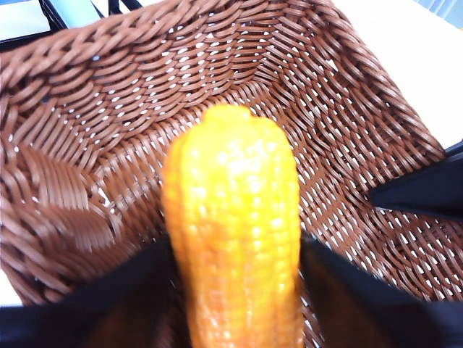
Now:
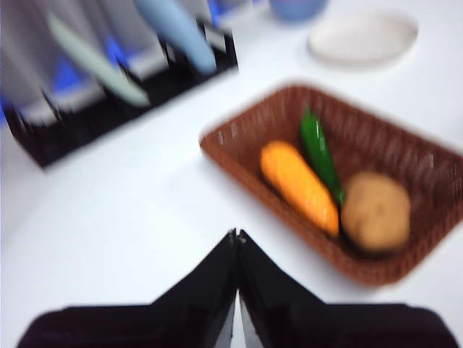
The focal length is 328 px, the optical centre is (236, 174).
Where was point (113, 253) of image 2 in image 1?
out of view
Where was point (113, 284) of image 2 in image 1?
out of view
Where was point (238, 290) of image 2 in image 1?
on the gripper
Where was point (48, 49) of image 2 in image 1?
out of view
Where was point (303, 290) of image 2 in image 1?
on the gripper
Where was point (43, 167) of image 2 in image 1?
out of view
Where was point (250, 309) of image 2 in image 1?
on the gripper
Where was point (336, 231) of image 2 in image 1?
out of view
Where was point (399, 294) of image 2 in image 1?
out of view
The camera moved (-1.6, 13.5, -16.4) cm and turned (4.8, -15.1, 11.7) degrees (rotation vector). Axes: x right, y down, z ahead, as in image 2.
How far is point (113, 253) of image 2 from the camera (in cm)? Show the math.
Match in image 1: out of view, so can't triangulate
Estimated depth ≈ 41.5 cm
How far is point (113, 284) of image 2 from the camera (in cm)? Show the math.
Match in image 1: out of view, so can't triangulate
Estimated depth ≈ 38.6 cm
